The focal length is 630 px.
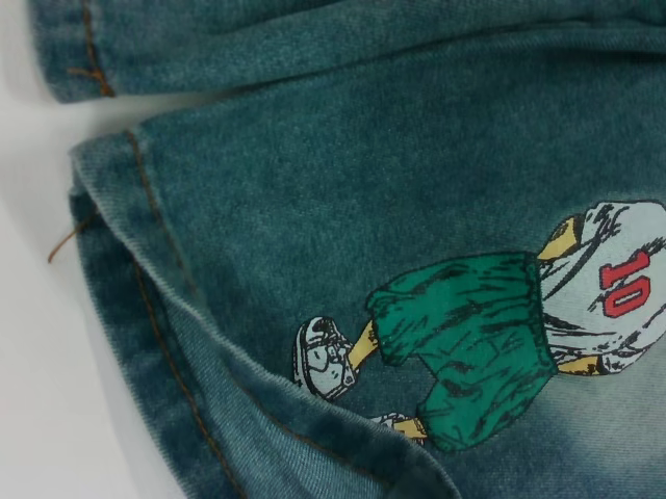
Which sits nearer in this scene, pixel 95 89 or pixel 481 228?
pixel 95 89

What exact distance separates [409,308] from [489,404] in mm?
45

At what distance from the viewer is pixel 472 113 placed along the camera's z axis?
21.3 cm

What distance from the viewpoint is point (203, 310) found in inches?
7.08

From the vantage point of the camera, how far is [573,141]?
0.224 metres

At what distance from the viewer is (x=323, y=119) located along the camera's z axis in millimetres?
198

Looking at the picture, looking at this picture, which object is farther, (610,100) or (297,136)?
(610,100)

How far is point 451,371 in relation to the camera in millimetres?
209

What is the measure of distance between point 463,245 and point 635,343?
0.078 m

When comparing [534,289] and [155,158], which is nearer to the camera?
[155,158]

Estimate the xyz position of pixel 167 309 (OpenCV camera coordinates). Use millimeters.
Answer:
(-46, 16, 182)

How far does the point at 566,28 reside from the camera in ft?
0.714

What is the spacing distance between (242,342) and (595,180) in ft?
0.443

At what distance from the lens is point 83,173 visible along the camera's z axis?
16.5 cm

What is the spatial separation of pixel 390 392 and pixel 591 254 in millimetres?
85

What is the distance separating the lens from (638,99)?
234 millimetres

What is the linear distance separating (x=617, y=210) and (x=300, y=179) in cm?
11.4

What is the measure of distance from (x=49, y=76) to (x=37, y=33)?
1.2cm

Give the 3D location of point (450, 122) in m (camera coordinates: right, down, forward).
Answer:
(0.041, -0.044, 0.211)

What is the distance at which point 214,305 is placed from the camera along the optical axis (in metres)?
0.183

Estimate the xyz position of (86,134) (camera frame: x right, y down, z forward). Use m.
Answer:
(-0.066, -0.033, 0.178)
